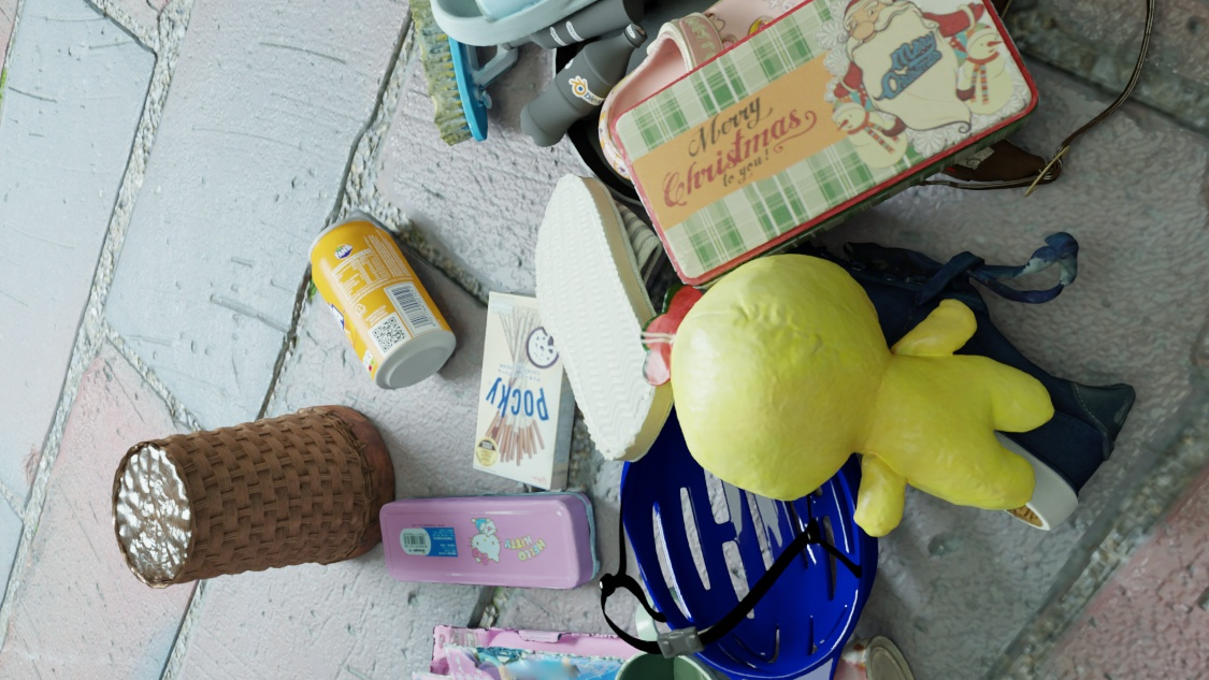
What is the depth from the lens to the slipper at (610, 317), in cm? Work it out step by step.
Opposite edges: (592, 178), (612, 460)
True size parallel to the image plane ≈ 19.1 cm
Size in pixels = √((612 - 592)² + (460 - 178)²) = 283 px
Focal length ≈ 990 px
Distance = focal length · true size / size in pixels = 990 · 19.1 / 283 = 66.8 cm
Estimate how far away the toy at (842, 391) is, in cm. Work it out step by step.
Opposite edges: (670, 357), (1035, 472)
True size parallel to the image plane ≈ 19.8 cm
Size in pixels = √((1035 - 670)² + (472 - 357)²) = 383 px
Distance = focal length · true size / size in pixels = 990 · 19.8 / 383 = 51.2 cm
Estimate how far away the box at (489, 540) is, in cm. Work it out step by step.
Opposite edges: (381, 540), (595, 540)
True size parallel to the image plane ≈ 17.9 cm
Size in pixels = 595 - 381 = 214 px
Distance = focal length · true size / size in pixels = 990 · 17.9 / 214 = 82.8 cm
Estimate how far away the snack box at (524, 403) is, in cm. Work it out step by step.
Opposite edges: (534, 298), (516, 482)
True size parallel to the image plane ≈ 14.9 cm
Size in pixels = √((534 - 516)² + (482 - 298)²) = 185 px
Distance = focal length · true size / size in pixels = 990 · 14.9 / 185 = 79.7 cm
